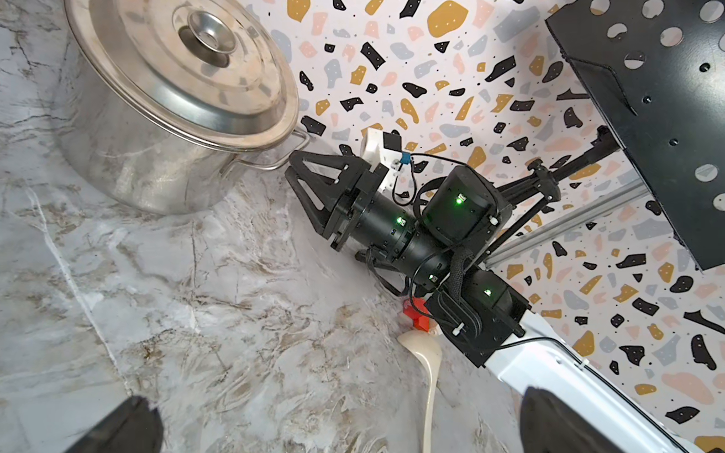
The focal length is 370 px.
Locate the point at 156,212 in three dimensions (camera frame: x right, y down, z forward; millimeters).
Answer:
(-265, -18, 459)

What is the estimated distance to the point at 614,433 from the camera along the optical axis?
33.8cm

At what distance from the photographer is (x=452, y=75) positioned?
702 millimetres

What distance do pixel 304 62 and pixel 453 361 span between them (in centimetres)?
61.9

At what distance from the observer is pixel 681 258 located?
0.825 m

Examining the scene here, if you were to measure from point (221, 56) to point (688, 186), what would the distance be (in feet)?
2.083

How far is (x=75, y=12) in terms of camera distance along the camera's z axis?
310mm

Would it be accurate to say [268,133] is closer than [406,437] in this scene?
Yes

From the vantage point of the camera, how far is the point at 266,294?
21.18 inches

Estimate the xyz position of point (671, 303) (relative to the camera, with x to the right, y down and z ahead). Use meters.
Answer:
(0.629, 0.143, 0.809)

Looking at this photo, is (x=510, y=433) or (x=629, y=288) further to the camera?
(x=629, y=288)

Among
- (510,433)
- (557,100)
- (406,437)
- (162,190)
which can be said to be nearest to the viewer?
(162,190)

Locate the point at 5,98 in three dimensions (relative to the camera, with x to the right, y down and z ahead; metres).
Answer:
(-0.415, -0.140, 0.398)

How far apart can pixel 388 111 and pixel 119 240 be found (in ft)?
1.751

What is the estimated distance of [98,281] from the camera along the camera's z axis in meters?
0.397

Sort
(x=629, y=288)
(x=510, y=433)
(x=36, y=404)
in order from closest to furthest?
(x=36, y=404) → (x=510, y=433) → (x=629, y=288)

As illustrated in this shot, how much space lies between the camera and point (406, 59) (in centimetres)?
67.3

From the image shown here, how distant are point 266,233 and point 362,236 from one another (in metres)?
0.243

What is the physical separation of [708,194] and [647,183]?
0.068m

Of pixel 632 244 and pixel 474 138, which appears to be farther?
pixel 632 244

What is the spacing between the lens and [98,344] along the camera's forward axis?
0.376 m

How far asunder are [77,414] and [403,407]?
454mm

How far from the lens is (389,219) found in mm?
383
